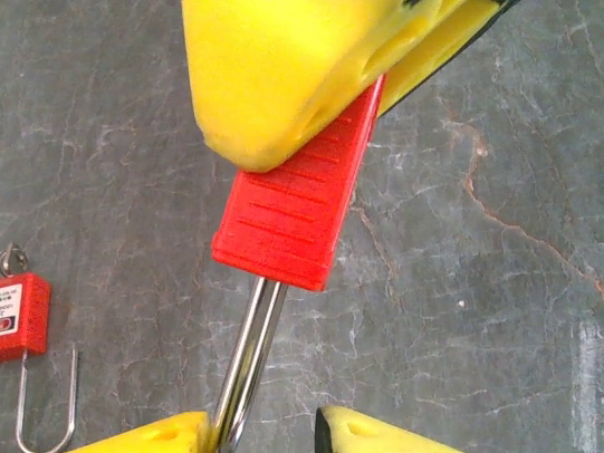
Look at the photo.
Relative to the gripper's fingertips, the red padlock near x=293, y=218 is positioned 5mm right, 47mm up and 2mm forward.
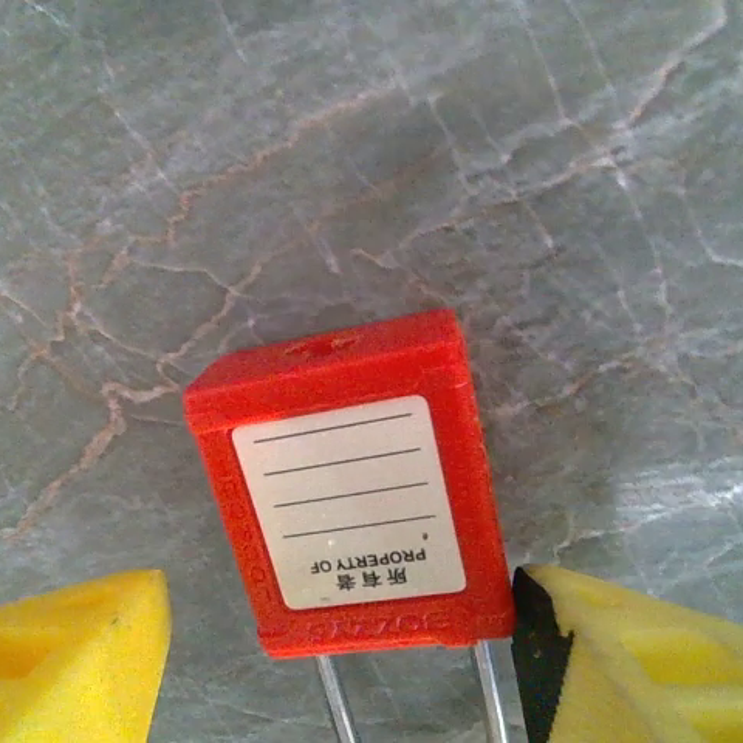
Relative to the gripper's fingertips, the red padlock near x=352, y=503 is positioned 3mm right, 21mm up and 3mm back.
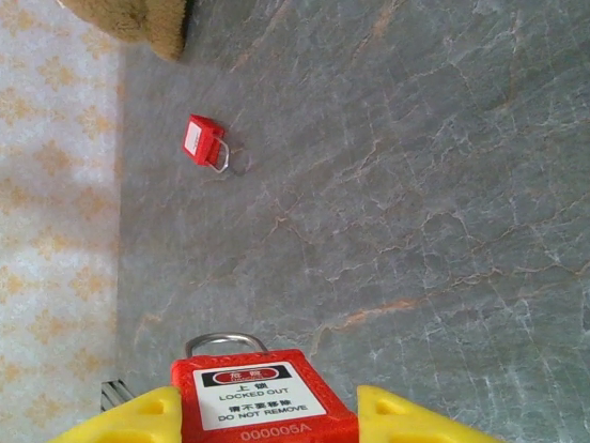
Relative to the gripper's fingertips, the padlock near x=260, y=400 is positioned 3mm left, 7mm up and 4mm back.
